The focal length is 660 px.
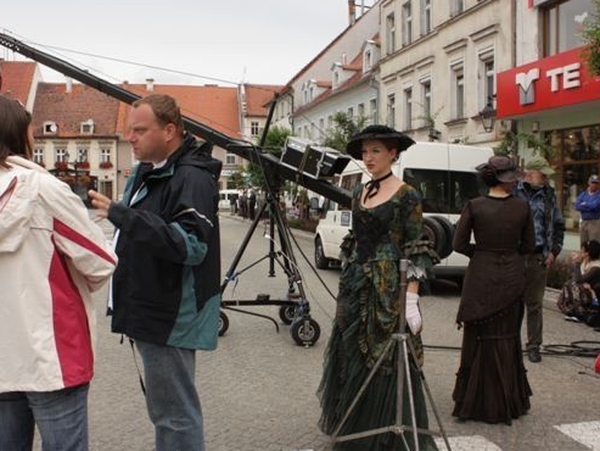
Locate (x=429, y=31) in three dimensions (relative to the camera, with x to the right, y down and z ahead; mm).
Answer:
(4712, -7089, 24187)

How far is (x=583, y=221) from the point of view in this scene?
13593mm

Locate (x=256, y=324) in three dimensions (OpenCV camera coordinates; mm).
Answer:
(-557, 1263, 8462)

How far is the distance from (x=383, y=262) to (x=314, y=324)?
3.43 meters

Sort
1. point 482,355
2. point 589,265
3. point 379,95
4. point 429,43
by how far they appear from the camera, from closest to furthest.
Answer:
point 482,355, point 589,265, point 429,43, point 379,95

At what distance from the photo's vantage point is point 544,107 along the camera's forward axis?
1572 cm

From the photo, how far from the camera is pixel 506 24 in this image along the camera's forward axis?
18671 millimetres

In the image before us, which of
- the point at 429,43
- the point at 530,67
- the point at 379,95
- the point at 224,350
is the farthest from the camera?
the point at 379,95

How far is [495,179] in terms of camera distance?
16.2ft

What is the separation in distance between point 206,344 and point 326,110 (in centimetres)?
3797

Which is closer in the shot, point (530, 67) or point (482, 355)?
point (482, 355)

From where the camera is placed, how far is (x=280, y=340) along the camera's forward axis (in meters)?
7.52

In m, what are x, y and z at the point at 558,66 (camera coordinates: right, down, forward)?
(5.90, -3.63, 15.09)

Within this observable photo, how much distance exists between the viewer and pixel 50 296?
225 cm

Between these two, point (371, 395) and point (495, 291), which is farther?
point (495, 291)

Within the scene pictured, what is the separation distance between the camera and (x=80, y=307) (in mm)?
2362

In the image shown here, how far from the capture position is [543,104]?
1573 centimetres

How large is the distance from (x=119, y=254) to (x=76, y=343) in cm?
62

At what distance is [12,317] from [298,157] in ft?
17.6

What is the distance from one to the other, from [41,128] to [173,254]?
227 ft

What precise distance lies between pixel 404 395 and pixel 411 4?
23.8 metres

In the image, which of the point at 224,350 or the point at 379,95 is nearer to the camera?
the point at 224,350

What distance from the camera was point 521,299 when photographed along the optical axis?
16.3 feet
